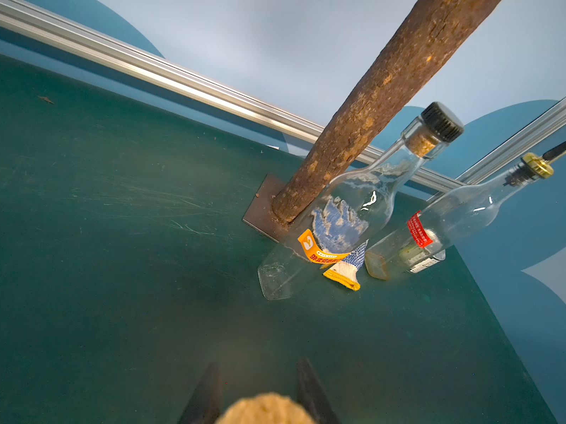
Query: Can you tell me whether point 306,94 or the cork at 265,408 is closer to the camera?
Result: the cork at 265,408
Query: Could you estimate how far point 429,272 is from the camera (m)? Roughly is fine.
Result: 0.57 m
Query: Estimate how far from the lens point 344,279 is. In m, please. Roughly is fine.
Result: 0.41 m
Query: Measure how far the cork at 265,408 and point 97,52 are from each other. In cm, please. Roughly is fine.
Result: 48 cm
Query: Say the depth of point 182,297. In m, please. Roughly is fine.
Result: 0.27 m
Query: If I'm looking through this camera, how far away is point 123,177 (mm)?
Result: 322 mm
